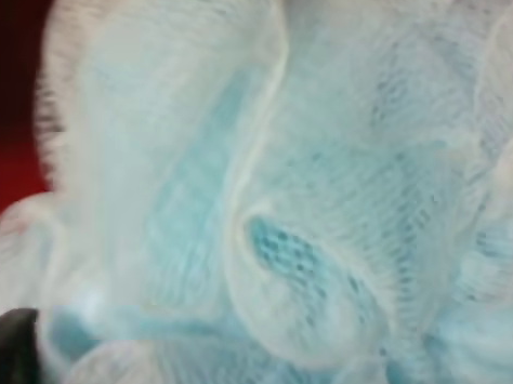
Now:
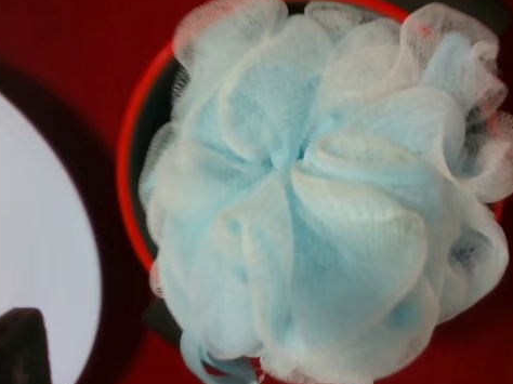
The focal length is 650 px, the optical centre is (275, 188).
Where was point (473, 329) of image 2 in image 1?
out of view
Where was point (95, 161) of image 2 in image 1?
out of view
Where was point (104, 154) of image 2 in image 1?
out of view
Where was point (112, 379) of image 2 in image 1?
out of view
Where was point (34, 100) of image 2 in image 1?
out of view
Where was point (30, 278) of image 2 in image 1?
out of view
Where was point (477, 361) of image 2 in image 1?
out of view
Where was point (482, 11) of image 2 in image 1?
out of view
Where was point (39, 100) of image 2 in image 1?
out of view
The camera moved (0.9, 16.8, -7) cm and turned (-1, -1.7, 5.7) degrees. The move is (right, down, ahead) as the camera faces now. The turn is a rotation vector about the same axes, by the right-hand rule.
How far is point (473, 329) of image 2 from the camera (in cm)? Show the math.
Match in image 1: out of view, so can't triangulate
Depth ≈ 32.3 cm
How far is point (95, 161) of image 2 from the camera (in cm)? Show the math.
Match in image 1: out of view, so can't triangulate
Depth ≈ 32.1 cm
